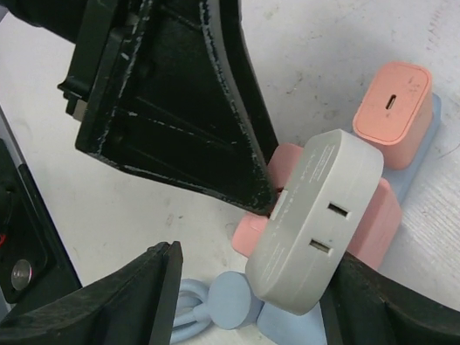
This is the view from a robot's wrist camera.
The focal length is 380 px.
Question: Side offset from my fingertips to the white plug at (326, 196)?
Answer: Roughly 2.5cm to the right.

